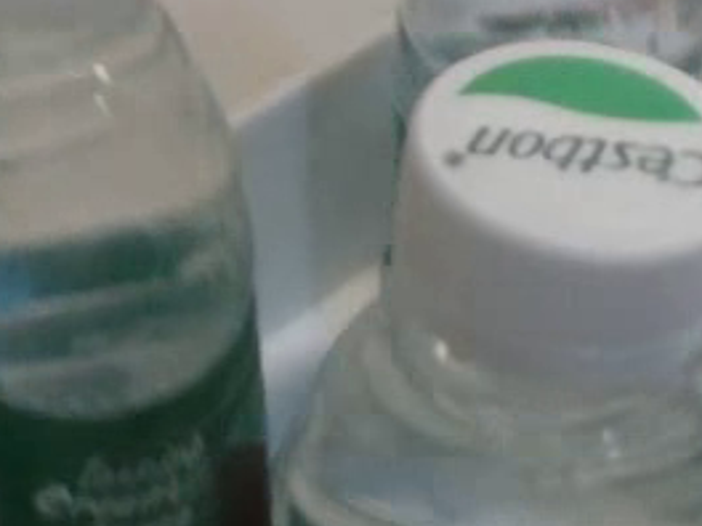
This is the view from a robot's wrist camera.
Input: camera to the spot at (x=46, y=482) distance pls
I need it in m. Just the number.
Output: 0.284
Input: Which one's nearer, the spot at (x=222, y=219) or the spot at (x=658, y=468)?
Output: spot at (x=658, y=468)
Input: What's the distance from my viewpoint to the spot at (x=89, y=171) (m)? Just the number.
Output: 0.248
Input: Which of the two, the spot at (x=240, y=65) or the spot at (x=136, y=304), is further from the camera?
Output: spot at (x=240, y=65)
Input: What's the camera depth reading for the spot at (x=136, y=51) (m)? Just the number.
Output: 0.248
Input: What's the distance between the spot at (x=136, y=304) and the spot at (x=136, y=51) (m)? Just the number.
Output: 0.043
